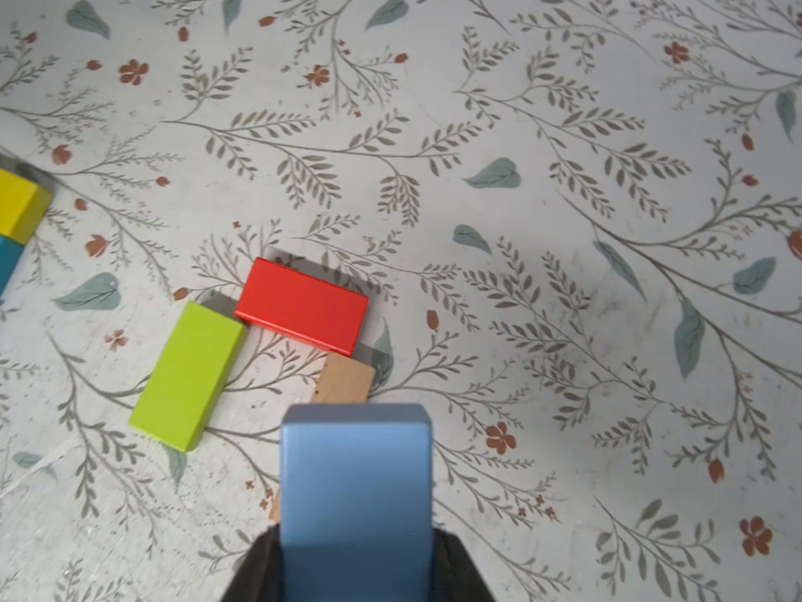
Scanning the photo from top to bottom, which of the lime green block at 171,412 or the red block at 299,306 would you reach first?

the red block

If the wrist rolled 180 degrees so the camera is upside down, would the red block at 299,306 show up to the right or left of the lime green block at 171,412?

left

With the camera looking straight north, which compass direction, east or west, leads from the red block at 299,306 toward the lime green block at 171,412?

west

